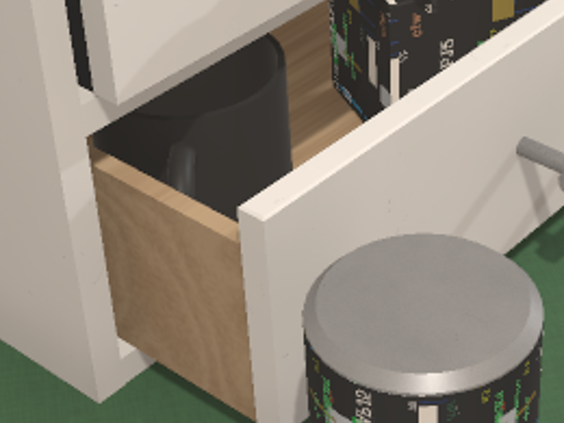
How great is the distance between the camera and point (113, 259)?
0.587 m

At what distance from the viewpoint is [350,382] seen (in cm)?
45.3

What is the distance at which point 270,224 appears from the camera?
50.6cm

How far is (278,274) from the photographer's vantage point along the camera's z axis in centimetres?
52.0

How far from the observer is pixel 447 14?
66.1cm

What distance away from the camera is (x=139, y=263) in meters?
0.575

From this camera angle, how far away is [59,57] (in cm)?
51.8

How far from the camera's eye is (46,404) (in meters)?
0.606

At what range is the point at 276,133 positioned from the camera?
24.44 inches
